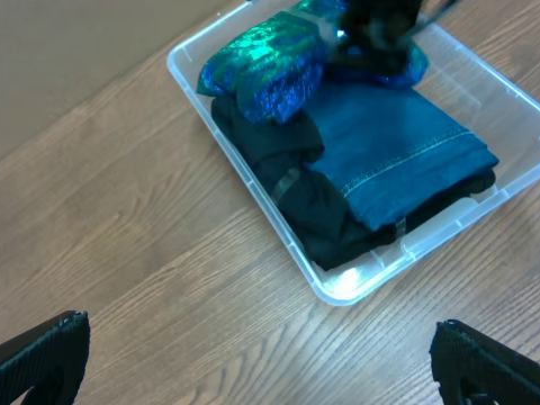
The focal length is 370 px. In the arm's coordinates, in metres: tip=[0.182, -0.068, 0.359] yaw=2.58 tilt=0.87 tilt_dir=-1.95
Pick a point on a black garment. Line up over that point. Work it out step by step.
Black garment: at (276, 146)
Where the gripper would land: (327, 351)
Gap right in the image ≈ -0.037 m
Gap up in the image ≈ 0.206 m
Image right, in the arm's axes = (cos(yaw), sin(yaw)) = (cos(2.58), sin(2.58)) = (-0.846, 0.533)
Image up, in the arm's axes = (-sin(yaw), cos(yaw)) = (-0.533, -0.846)
Move = gap right · image right + gap up · image up = -0.037 · (-0.846, 0.533) + 0.206 · (-0.533, -0.846) = (-0.078, -0.194) m
Goal = tip + move = (0.182, -0.068) + (-0.078, -0.194) = (0.104, -0.262) m
Length of the move = √((-0.078)² + (-0.194)²) = 0.209 m
Lined up before moving (within 0.02 m)? 0.209 ≥ 0.02, so no
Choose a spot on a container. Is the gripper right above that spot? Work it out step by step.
Container: at (525, 135)
Where the gripper would land: (327, 351)
Gap right in the image ≈ 0.215 m
Gap up in the image ≈ 0.200 m
Image right, in the arm's axes = (cos(yaw), sin(yaw)) = (cos(2.58), sin(2.58)) = (-0.846, 0.533)
Image up, in the arm's axes = (-sin(yaw), cos(yaw)) = (-0.533, -0.846)
Move = gap right · image right + gap up · image up = 0.215 · (-0.846, 0.533) + 0.200 · (-0.533, -0.846) = (-0.288, -0.055) m
Goal = tip + move = (0.182, -0.068) + (-0.288, -0.055) = (-0.106, -0.123) m
Length of the move = √((-0.288)² + (-0.055)²) = 0.293 m
Lined up (within 0.02 m)? 0.293 ≥ 0.02, so no
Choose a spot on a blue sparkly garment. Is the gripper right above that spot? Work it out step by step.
Blue sparkly garment: at (266, 71)
Where the gripper would land: (327, 351)
Gap right in the image ≈ -0.043 m
Gap up in the image ≈ 0.282 m
Image right, in the arm's axes = (cos(yaw), sin(yaw)) = (cos(2.58), sin(2.58)) = (-0.846, 0.533)
Image up, in the arm's axes = (-sin(yaw), cos(yaw)) = (-0.533, -0.846)
Move = gap right · image right + gap up · image up = -0.043 · (-0.846, 0.533) + 0.282 · (-0.533, -0.846) = (-0.114, -0.261) m
Goal = tip + move = (0.182, -0.068) + (-0.114, -0.261) = (0.068, -0.329) m
Length of the move = √((-0.114)² + (-0.261)²) = 0.285 m
Lined up (within 0.02 m)? 0.285 ≥ 0.02, so no
